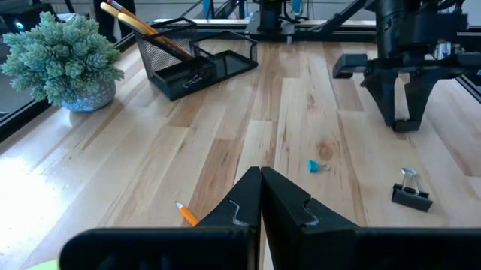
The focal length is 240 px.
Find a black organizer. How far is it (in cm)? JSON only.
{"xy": [188, 77], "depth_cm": 43.6}
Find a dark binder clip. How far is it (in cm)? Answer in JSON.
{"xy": [409, 197], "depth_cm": 24.9}
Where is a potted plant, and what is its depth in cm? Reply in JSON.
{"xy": [62, 58], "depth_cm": 33.8}
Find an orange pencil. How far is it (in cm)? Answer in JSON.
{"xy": [188, 214], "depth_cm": 25.4}
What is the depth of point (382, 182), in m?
0.278
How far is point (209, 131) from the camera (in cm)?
36.2
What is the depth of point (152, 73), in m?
0.456
